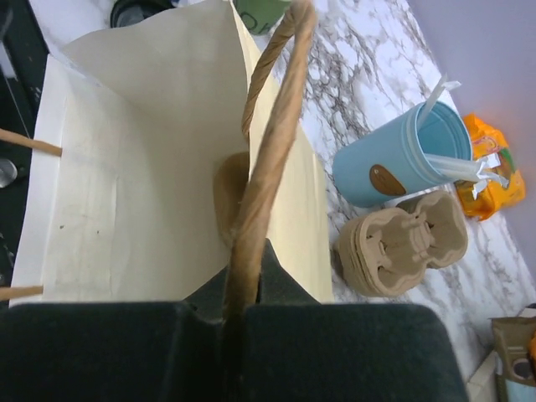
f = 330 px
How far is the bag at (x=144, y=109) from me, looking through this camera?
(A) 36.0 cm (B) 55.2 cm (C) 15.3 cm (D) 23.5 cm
(D)
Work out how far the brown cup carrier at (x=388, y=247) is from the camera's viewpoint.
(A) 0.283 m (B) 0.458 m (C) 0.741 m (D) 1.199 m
(B)
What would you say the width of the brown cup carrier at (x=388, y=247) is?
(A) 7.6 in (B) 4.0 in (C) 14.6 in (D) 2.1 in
(B)
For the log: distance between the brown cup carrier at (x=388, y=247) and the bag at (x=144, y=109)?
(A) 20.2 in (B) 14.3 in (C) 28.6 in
(B)
